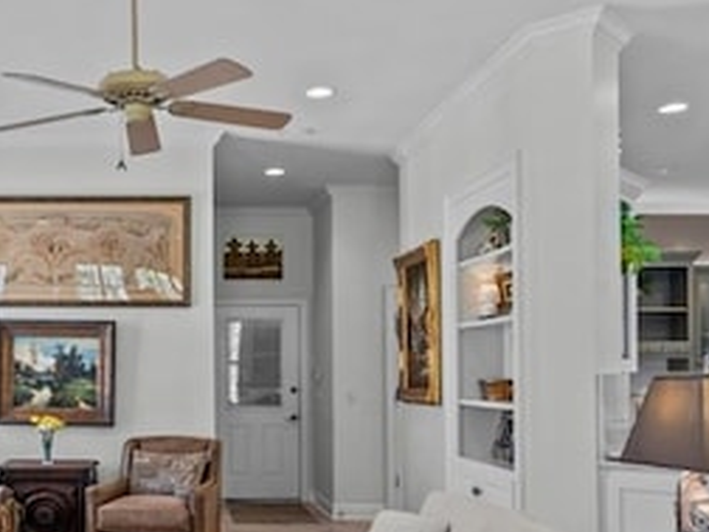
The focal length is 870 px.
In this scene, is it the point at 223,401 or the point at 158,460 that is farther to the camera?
the point at 223,401

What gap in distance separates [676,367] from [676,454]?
22.5 ft

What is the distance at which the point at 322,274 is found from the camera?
816 centimetres

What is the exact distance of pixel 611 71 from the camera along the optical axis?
4.59 metres

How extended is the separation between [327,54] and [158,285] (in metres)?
2.02

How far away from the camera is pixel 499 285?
16.4 ft

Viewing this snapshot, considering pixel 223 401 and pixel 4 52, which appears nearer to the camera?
pixel 4 52

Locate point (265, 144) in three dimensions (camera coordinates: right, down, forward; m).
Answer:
(-0.66, -0.85, 6.37)

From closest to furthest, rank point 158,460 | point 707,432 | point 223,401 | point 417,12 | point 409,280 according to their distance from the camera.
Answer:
point 707,432 → point 417,12 → point 158,460 → point 409,280 → point 223,401

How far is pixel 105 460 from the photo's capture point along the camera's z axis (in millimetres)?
5674

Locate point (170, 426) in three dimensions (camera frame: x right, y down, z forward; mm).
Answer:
(-1259, 1097, 5787)

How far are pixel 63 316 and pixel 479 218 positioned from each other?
8.96 feet

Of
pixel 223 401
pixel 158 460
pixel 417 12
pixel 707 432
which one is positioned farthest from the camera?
pixel 223 401

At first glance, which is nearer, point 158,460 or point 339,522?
point 158,460

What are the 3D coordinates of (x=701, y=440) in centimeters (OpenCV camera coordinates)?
(87, 47, 249)

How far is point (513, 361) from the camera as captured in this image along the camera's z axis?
15.2 feet

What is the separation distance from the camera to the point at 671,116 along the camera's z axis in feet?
20.8

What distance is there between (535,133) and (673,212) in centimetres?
559

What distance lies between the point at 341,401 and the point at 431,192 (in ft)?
7.82

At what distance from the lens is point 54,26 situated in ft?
13.1

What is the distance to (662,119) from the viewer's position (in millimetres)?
6386

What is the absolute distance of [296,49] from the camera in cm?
457

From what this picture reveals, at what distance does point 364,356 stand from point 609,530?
3.74 m
